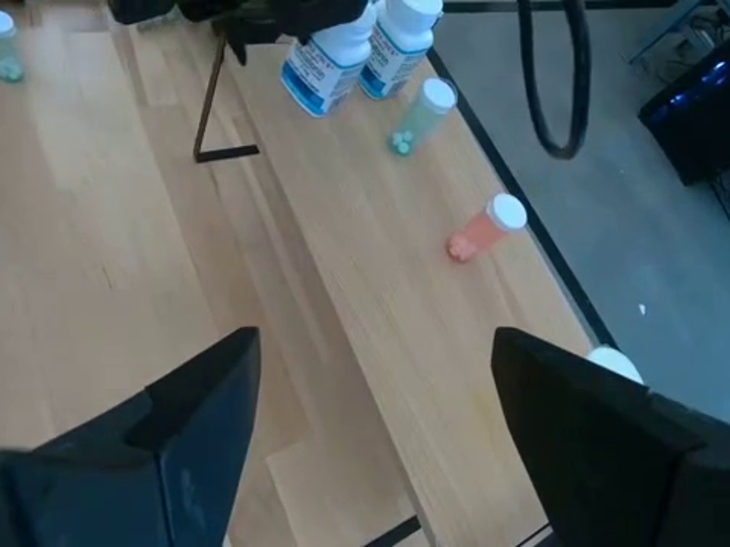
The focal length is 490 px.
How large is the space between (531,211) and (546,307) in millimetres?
1784

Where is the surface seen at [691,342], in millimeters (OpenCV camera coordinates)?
(1351, 287, 2154)

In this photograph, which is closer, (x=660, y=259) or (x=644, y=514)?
(x=644, y=514)

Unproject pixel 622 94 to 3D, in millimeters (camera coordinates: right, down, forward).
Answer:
(1396, -975, 2769)

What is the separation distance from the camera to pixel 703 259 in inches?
95.93

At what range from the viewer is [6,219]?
0.391m

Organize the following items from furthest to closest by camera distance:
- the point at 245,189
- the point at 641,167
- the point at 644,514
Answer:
1. the point at 641,167
2. the point at 245,189
3. the point at 644,514

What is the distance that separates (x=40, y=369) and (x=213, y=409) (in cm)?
36.6

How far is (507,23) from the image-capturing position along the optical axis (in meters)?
2.604

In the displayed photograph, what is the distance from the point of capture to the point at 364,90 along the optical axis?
0.413 metres

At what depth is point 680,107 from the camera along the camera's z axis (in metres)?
2.654

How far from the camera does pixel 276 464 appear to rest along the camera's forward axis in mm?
405

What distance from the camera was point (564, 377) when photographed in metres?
0.083

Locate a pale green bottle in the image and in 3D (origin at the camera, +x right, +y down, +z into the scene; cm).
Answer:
(417,113), at (3.8, -11.8, 36.3)

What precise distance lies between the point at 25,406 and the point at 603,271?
7.070 ft

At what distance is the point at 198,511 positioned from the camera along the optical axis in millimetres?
74

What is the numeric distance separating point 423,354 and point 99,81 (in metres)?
0.430
